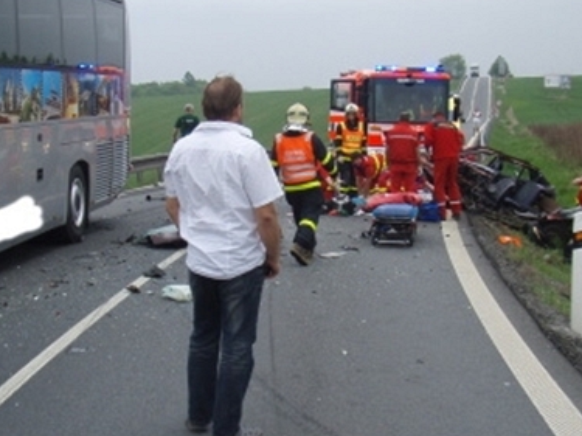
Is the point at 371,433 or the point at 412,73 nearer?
the point at 371,433

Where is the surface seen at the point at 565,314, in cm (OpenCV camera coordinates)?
(243, 85, 1057)

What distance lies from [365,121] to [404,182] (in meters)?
5.19

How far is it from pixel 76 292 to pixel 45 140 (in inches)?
138

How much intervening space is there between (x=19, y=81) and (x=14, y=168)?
102 cm

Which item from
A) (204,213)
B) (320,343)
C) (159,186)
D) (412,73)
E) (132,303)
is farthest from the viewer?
(159,186)

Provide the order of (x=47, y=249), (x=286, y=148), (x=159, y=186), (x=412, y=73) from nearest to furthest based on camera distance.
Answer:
(x=286, y=148) → (x=47, y=249) → (x=412, y=73) → (x=159, y=186)

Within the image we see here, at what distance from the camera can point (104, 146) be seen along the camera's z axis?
58.8ft

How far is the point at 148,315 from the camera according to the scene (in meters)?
10.3

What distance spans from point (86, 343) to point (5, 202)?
14.3 ft

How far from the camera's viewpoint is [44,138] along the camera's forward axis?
47.6 feet

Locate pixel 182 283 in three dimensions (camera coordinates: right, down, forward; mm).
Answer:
(-1107, 664, 12198)

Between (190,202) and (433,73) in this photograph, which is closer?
(190,202)

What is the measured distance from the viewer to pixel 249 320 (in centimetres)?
623

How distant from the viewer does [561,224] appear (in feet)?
60.6

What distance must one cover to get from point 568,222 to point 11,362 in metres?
11.8

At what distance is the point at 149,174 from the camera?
116ft

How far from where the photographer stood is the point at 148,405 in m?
7.18

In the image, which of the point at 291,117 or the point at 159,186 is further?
the point at 159,186

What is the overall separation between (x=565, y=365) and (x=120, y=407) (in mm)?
3220

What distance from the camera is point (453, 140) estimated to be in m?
19.4

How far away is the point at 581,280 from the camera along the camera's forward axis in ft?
31.6

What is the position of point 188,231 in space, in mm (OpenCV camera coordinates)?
(-537, 73, 6278)
